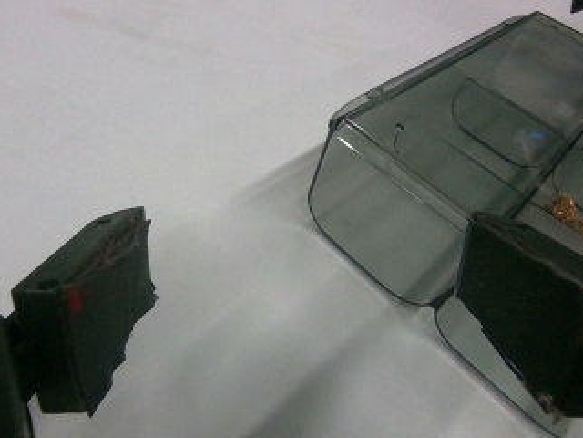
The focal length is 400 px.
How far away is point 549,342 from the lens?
0.07 meters

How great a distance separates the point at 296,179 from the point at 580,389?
127mm

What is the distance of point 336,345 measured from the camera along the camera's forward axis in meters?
0.13

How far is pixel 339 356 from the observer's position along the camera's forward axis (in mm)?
130

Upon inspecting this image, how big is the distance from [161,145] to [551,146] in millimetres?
213

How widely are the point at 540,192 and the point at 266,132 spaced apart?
0.14m

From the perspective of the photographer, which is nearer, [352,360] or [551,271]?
[551,271]

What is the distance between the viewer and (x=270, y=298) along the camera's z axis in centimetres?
13.8

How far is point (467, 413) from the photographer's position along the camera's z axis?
0.422 ft

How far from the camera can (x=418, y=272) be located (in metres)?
0.13

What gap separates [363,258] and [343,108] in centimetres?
5.5

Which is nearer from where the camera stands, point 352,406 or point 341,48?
point 352,406

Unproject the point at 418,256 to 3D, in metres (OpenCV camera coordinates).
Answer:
(0.040, 0.012, 0.130)

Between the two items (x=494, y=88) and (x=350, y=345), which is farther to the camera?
(x=494, y=88)

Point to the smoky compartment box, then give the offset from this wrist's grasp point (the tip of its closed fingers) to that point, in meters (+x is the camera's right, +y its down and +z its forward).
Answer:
(463, 156), offset (0.086, -0.040, 0.096)

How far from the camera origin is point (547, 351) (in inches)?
2.81

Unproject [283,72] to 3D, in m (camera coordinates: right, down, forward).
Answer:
(-0.005, -0.084, 0.228)

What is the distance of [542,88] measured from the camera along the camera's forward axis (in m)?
0.24
